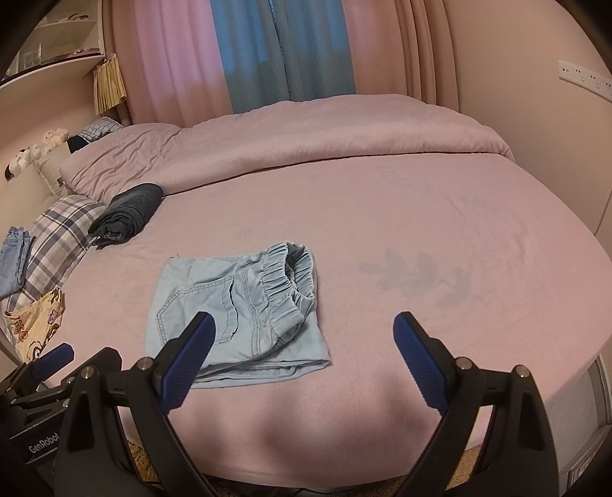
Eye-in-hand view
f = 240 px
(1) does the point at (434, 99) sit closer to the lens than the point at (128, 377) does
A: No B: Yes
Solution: A
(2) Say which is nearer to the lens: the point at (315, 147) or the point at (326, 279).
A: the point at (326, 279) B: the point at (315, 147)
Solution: A
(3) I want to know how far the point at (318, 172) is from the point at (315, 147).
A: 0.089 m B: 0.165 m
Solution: A
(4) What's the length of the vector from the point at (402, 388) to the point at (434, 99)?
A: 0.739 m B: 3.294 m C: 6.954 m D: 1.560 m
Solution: D
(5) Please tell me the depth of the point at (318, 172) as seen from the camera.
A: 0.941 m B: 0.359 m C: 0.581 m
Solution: C
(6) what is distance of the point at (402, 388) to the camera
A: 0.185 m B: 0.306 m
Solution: A
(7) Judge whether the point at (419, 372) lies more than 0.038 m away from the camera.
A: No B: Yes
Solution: B
